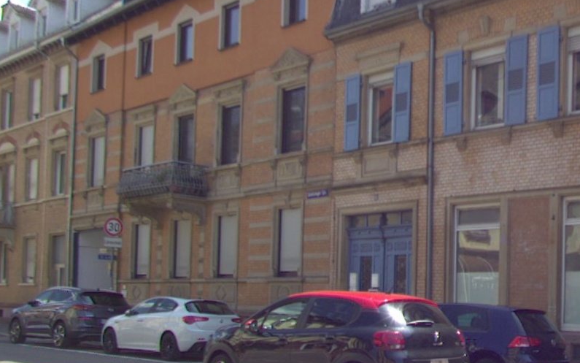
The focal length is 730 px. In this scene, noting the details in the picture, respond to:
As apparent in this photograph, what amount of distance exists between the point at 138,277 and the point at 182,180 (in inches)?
204

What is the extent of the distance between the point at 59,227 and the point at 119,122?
547 cm

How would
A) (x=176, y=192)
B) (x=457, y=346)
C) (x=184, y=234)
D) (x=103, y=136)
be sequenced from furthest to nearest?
(x=103, y=136) > (x=184, y=234) > (x=176, y=192) > (x=457, y=346)

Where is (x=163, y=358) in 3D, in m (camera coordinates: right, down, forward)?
(-2.75, 3.84, 16.73)

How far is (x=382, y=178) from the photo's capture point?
1744 cm

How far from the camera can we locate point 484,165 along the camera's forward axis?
50.1ft

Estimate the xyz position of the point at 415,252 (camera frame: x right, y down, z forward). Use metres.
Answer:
(2.85, 1.54, 16.36)

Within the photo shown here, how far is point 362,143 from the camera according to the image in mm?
18204

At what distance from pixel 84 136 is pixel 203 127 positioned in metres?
7.44

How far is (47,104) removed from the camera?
32158 millimetres

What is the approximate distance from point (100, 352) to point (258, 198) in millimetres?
5698

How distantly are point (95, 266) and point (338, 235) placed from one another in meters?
14.3

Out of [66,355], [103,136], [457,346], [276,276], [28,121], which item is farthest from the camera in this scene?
[28,121]

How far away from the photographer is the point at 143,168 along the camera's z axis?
87.7 ft

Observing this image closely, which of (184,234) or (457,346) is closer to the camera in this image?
(457,346)

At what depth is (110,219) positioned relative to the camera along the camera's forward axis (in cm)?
2435

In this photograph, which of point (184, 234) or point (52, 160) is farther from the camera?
point (52, 160)

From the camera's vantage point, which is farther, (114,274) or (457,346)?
(114,274)

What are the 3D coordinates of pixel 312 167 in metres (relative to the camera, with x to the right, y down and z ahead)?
(0.65, -0.35, 19.48)

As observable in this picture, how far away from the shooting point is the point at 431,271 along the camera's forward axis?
16032 mm

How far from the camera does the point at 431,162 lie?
16374mm

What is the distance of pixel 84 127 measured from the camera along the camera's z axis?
2961cm

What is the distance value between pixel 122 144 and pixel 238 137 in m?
6.45
